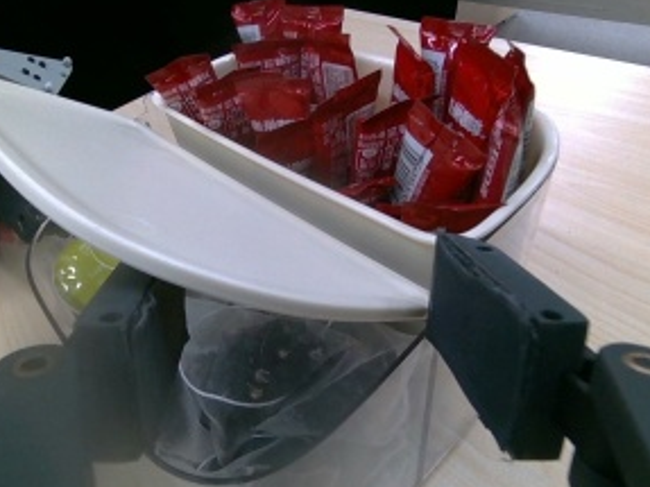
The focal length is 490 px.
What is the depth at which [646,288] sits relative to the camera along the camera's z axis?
0.923 ft

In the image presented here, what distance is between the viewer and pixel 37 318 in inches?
12.18

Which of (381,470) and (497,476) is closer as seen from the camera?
(381,470)

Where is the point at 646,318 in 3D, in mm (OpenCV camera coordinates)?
(161, 38, 268)

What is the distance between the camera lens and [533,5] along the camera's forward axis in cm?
160.1

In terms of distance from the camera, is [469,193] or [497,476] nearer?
[469,193]

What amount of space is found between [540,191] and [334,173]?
0.071 m

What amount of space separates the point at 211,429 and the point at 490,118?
0.125 metres

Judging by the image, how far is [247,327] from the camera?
156mm

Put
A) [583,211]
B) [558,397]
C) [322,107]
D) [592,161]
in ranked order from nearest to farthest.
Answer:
[558,397] < [322,107] < [583,211] < [592,161]

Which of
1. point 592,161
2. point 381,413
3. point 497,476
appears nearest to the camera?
point 381,413

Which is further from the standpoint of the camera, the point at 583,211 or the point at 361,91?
the point at 583,211

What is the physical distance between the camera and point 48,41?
83.5cm

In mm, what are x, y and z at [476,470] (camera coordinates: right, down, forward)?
(64, 97, 219)

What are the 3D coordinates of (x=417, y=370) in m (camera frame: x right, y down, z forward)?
(0.025, 0.035, 0.138)

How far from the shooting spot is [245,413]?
143mm

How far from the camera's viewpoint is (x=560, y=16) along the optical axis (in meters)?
1.612

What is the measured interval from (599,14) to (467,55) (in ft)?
5.418

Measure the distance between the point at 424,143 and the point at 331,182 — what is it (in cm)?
4.6

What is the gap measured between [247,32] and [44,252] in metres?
0.190

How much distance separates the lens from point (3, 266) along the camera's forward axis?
0.353 metres

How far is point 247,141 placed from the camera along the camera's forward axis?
19.9cm

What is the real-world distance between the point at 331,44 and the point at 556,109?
30.2 cm
